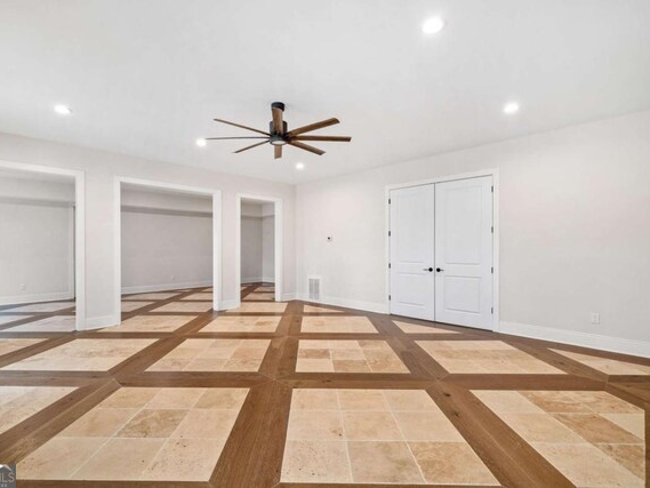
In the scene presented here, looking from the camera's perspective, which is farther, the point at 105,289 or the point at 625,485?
the point at 105,289

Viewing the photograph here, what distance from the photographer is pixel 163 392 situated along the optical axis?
2473mm

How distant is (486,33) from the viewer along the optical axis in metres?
2.20

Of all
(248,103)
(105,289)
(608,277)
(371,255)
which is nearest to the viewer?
(248,103)

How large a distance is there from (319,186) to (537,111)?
4.20 metres

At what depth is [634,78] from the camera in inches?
114

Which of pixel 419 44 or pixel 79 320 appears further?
pixel 79 320

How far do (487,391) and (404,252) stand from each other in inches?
119

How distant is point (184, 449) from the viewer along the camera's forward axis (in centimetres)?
178

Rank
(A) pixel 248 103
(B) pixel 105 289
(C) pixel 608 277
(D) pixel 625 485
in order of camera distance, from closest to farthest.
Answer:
(D) pixel 625 485
(A) pixel 248 103
(C) pixel 608 277
(B) pixel 105 289

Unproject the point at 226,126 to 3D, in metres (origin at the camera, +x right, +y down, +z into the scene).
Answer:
(-1.30, -1.55, 3.66)

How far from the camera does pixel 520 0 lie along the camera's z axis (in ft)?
6.31

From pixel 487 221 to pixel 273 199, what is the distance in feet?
14.6

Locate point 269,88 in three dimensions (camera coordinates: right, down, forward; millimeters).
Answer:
(-567, -1547, 2800)

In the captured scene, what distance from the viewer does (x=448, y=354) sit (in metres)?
3.55

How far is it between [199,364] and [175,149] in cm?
337

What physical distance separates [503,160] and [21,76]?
5.87 metres

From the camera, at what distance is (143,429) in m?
1.96

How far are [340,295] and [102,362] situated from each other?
14.3 feet

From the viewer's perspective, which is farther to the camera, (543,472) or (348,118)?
(348,118)

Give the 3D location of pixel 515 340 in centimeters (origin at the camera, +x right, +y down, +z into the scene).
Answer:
(265, 134, 416)

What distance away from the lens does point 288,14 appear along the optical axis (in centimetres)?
194

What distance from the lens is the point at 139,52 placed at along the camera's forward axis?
2234mm
